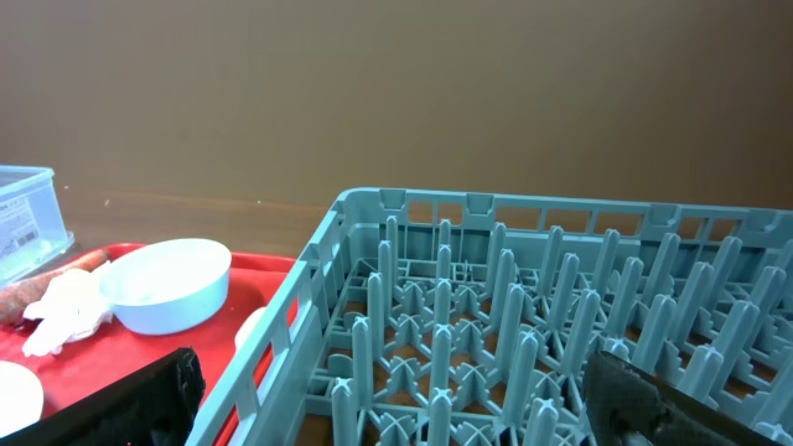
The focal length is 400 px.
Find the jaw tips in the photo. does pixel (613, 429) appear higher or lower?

lower

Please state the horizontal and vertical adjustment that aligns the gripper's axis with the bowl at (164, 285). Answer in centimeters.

24.2cm to the left and 16.4cm down

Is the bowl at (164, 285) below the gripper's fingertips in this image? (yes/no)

no

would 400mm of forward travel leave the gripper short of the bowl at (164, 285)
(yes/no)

no

